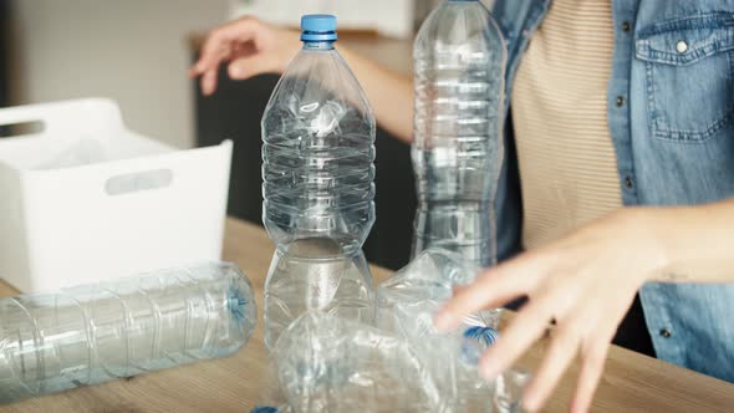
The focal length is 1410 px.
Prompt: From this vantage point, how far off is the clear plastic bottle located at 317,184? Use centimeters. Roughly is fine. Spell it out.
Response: One hundred twenty-eight centimetres.

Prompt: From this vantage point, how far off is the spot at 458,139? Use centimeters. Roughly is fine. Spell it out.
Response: One hundred forty-eight centimetres.

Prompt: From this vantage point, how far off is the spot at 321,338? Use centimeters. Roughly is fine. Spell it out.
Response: One hundred two centimetres.

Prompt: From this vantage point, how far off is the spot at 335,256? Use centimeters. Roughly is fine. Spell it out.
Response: One hundred twenty-one centimetres.

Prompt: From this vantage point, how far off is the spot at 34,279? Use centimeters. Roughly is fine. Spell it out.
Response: One hundred twenty centimetres.

